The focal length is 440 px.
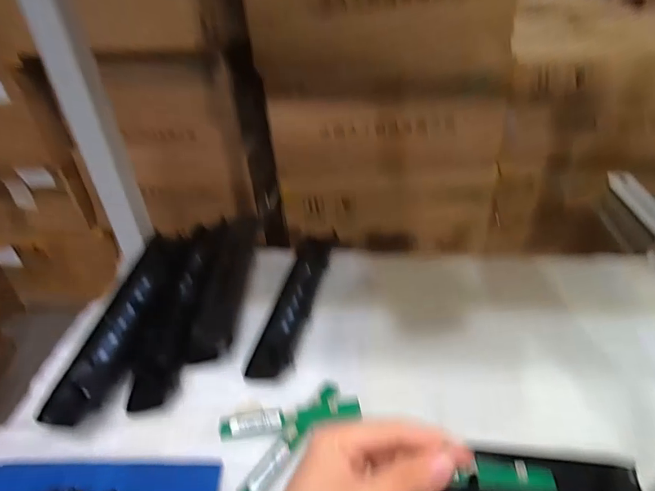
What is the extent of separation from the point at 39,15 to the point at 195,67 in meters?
0.676

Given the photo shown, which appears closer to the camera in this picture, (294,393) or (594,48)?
(294,393)

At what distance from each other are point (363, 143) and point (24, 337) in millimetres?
1454

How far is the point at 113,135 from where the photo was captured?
1.846ft

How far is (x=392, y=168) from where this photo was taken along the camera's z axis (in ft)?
3.653

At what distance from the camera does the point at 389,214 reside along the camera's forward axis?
3.862 ft

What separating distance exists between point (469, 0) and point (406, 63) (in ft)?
0.545

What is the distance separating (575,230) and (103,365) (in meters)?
1.154

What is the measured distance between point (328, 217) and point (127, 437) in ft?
2.657

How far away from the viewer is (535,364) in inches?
18.23

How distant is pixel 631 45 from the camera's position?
90.6 cm

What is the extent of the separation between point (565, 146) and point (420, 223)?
0.395 metres

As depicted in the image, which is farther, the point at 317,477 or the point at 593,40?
the point at 593,40

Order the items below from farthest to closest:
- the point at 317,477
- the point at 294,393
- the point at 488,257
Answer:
the point at 488,257 > the point at 294,393 > the point at 317,477

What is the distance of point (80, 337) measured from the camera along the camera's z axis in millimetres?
493

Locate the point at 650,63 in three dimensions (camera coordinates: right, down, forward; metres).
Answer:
(0.679, -0.383, 0.915)

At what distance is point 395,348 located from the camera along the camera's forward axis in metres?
0.501

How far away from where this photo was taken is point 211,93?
1172 millimetres

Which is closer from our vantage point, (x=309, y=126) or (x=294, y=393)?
(x=294, y=393)

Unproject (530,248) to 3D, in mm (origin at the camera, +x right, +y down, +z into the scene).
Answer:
(561, 9, 1201)

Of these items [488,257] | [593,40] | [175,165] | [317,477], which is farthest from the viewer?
[175,165]

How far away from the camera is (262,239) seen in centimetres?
145.4

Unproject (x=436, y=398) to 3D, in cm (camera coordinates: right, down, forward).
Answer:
(11.1, 15.7, 44.6)
